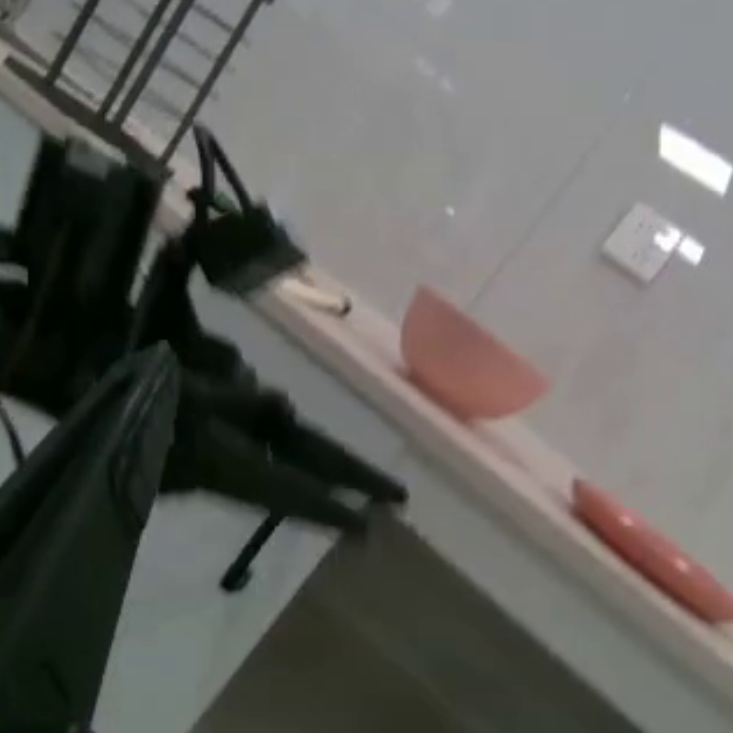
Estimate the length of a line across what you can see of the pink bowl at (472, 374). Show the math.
Actual size ≈ 12.3 cm
Edges: (403, 323), (519, 409)
Size in pixels = √((519 - 403)² + (409 - 323)²) = 144 px
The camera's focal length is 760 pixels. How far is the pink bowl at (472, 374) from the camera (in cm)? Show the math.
Depth = focal length × actual size / size in pixels = 760 × 12.3 / 144 = 64.9 cm
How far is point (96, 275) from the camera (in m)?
0.33
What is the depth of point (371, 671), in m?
0.94
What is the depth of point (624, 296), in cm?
107.4
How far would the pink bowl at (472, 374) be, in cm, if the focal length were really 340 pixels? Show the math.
Depth = focal length × actual size / size in pixels = 340 × 12.3 / 144 = 29.0 cm
